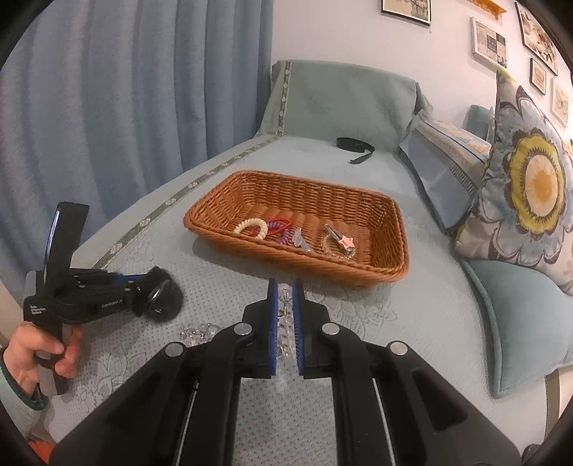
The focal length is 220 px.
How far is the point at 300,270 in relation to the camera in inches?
10.57

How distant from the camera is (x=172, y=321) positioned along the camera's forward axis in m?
0.216

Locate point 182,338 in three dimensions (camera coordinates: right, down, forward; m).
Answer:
(-0.112, 0.115, 0.201)

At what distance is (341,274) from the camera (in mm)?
239

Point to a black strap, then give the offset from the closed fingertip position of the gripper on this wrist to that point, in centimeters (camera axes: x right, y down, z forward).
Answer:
[354,145], offset (31.1, -43.0, 78.1)

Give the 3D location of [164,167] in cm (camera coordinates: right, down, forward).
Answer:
(-40.6, -22.1, 64.1)

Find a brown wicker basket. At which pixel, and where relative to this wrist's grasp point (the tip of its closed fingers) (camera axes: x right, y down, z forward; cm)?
(380, 214), offset (15.8, -6.7, 21.6)

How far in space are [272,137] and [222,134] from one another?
0.899ft

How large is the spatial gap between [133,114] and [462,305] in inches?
32.71

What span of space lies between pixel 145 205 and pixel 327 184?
1.358 ft

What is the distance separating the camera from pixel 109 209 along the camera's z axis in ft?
1.528

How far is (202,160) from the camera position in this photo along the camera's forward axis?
2.597ft

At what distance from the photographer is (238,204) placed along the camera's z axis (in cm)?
38.3

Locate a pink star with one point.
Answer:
(346,242)

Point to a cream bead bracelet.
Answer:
[251,226]

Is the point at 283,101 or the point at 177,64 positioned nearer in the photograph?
the point at 177,64

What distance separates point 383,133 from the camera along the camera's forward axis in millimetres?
938

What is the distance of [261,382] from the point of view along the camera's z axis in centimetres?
17.2

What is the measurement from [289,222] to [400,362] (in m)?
0.301

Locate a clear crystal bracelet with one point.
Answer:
(285, 330)

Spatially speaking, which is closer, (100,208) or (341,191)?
(341,191)

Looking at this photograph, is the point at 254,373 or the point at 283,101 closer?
the point at 254,373
